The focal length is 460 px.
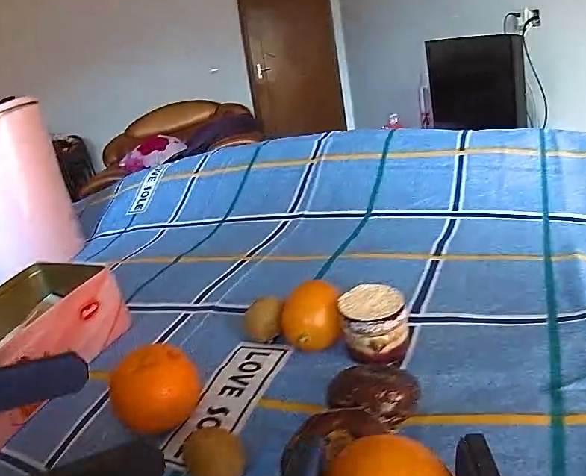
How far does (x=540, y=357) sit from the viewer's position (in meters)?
0.189

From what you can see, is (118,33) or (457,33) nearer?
(457,33)

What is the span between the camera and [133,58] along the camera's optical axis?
4021mm

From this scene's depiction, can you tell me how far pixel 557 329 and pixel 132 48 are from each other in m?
4.575

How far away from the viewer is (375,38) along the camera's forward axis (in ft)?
11.004

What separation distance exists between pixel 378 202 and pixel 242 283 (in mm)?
156

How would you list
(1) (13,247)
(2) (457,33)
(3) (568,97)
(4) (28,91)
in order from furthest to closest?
(4) (28,91) > (2) (457,33) > (3) (568,97) > (1) (13,247)

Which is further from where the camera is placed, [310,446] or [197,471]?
[197,471]

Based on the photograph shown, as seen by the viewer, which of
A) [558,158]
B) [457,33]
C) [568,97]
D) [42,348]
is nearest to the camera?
[42,348]

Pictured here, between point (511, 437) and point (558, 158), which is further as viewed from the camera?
point (558, 158)

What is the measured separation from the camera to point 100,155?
13.927 feet

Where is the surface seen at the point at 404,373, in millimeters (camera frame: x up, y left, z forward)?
(-56, -46, 179)

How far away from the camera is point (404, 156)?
0.442 m

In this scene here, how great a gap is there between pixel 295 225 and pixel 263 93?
423.7 centimetres

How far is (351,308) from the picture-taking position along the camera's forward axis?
224mm

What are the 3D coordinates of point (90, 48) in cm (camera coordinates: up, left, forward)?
(190.1, 202.1, 390.4)

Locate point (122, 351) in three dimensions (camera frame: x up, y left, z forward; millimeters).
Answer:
(-71, 118, 290)

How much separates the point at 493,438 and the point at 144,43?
4.595 meters

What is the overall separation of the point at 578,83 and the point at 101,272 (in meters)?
1.566

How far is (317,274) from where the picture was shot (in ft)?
1.081

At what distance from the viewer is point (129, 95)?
13.517 ft

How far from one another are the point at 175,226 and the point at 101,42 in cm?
429.0

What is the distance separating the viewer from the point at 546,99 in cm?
149.5
